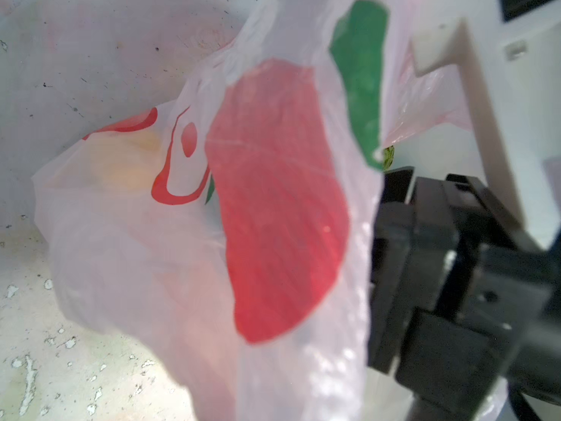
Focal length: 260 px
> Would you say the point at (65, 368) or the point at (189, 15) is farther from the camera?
The point at (189, 15).
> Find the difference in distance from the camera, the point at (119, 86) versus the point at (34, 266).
1.8 in.
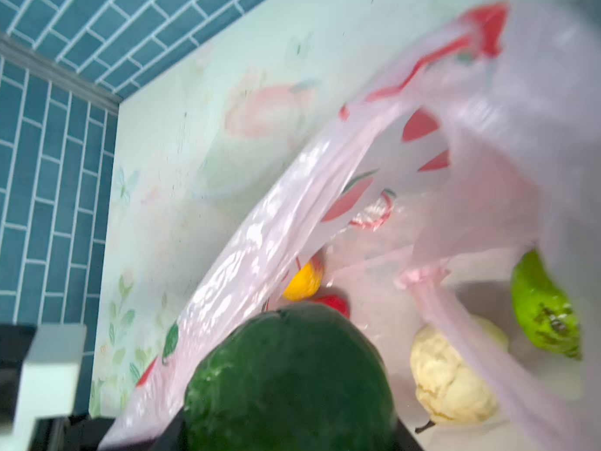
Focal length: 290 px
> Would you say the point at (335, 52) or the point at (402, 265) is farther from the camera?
The point at (335, 52).
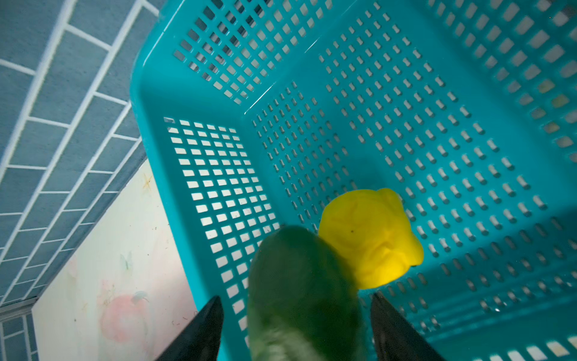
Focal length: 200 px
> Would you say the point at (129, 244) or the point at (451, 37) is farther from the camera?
The point at (129, 244).
